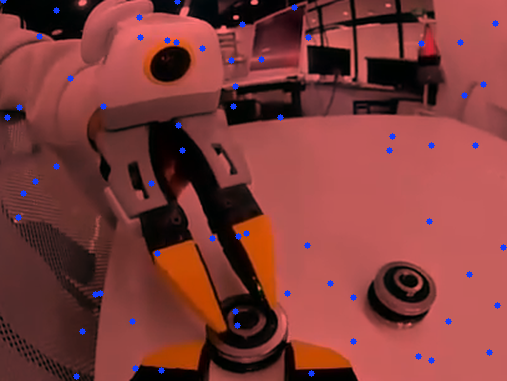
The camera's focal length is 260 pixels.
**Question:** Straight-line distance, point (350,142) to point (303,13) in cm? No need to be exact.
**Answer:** 46

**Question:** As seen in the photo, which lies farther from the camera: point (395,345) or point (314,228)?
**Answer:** point (314,228)

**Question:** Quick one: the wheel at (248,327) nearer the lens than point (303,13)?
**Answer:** Yes

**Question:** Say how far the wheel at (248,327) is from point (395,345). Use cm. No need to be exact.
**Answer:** 8

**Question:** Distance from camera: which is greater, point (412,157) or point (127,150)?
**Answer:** point (412,157)

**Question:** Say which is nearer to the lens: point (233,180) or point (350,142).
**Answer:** point (233,180)

